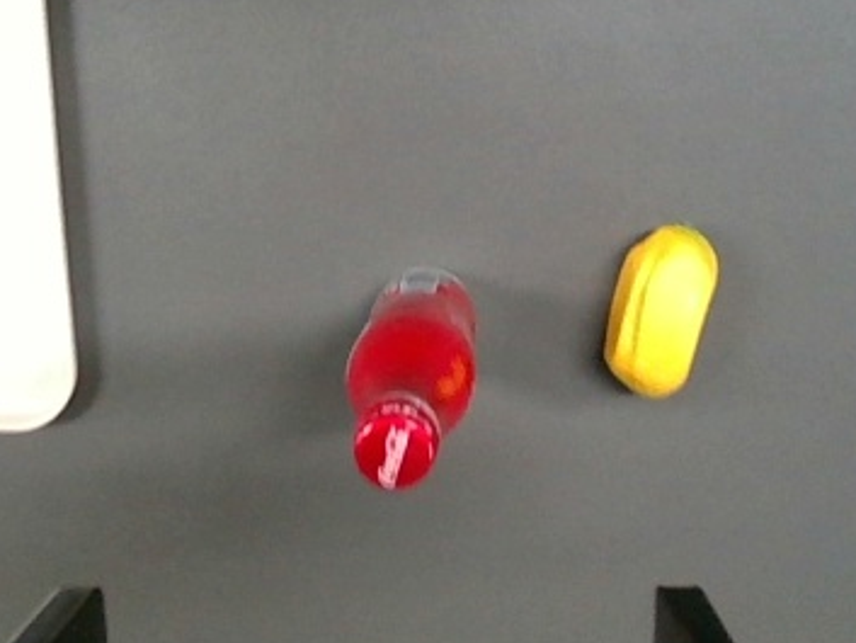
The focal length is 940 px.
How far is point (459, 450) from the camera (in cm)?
49.4
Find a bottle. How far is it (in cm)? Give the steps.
Position in the image: (413, 350)
Opposite edges: (347, 379), (474, 379)
Size in the image = 474 - 347 = 127 px
Physical size: about 4.9 cm
Depth = focal length * physical size / size in the image = 940 * 4.9 / 127 = 36.3 cm
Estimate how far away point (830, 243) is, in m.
0.466
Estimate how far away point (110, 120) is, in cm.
46.8
